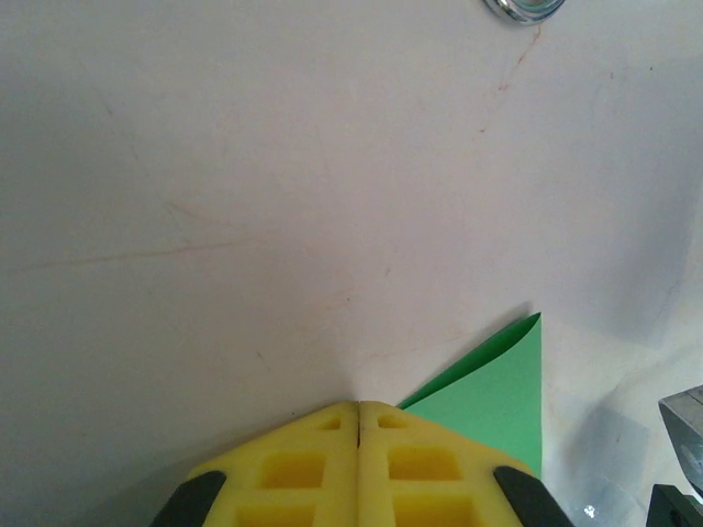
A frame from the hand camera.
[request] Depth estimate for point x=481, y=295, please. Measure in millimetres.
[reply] 113 millimetres
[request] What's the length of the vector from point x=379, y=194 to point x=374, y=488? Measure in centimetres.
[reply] 5.2 centimetres
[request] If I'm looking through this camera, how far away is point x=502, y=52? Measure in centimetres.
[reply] 10.0 centimetres
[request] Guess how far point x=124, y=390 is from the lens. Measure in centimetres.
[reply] 6.4 centimetres
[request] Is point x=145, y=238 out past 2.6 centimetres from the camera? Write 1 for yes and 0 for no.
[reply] 1
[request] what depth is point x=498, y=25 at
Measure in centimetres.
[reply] 9.7 centimetres
